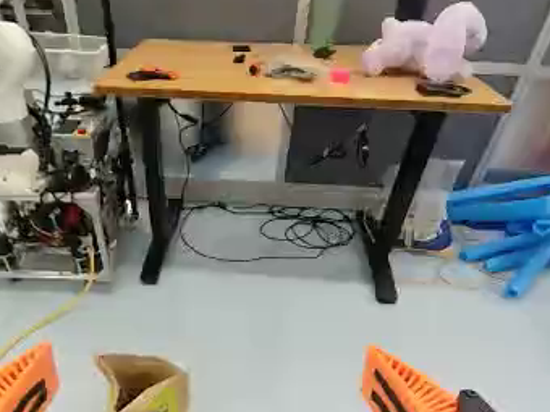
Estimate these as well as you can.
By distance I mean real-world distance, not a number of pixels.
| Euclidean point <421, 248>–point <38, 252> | 4.9 feet |
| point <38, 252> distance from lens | 4.2 feet |
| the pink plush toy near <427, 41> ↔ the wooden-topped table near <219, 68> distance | 1.8 feet |
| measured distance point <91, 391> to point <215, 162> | 3.4 feet |
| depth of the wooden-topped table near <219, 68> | 3.9 feet |
